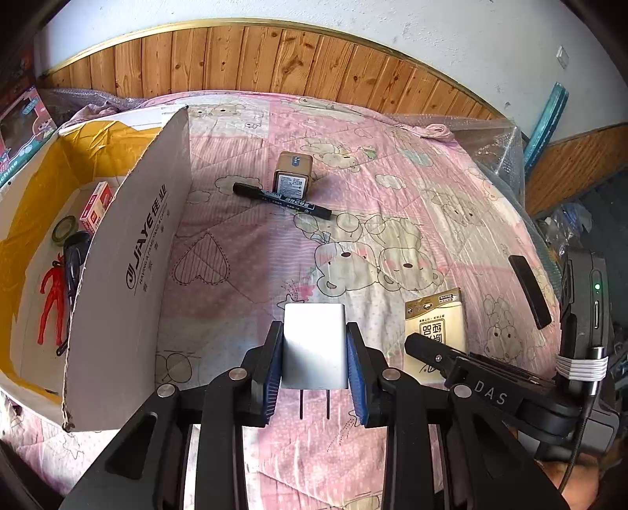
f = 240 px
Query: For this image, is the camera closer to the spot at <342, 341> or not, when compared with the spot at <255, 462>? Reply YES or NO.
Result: YES
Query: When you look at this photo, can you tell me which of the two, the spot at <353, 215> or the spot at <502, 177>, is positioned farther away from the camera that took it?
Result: The spot at <502, 177>
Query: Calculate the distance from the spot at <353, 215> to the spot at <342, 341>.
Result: About 9.9 inches
